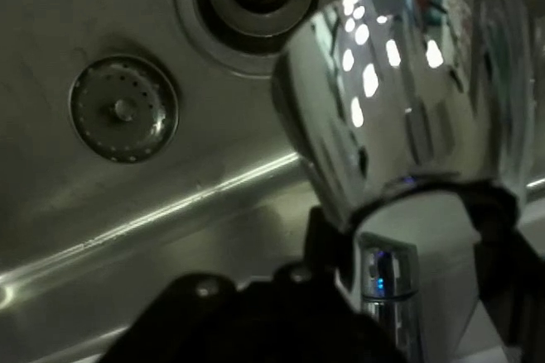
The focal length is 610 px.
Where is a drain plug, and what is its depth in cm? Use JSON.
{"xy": [124, 102], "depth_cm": 44.1}
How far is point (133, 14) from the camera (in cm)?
42.8
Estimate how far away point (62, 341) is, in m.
0.448
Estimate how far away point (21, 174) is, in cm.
50.4
